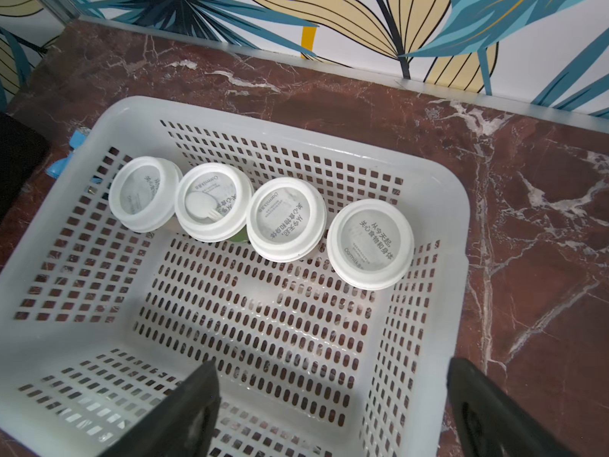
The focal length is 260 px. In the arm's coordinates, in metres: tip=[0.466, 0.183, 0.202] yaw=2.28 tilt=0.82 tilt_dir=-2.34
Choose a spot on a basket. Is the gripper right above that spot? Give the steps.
Basket: at (290, 134)
Spot straight below the gripper: (350, 341)
Gap right in the image ≈ -0.045 m
Gap up in the image ≈ 0.156 m
Image right, in the arm's axes = (cos(yaw), sin(yaw)) = (cos(2.28), sin(2.28)) = (-0.651, 0.759)
Image up, in the arm's axes = (-sin(yaw), cos(yaw)) = (-0.759, -0.651)
Move = gap right · image right + gap up · image up = -0.045 · (-0.651, 0.759) + 0.156 · (-0.759, -0.651) = (-0.089, -0.136) m
New position = tip + move = (0.466, 0.183) + (-0.089, -0.136) = (0.377, 0.047) m
Distance to move = √((-0.089)² + (-0.136)²) = 0.163 m
Lined up (within 0.02 m)? 0.163 ≥ 0.02, so no
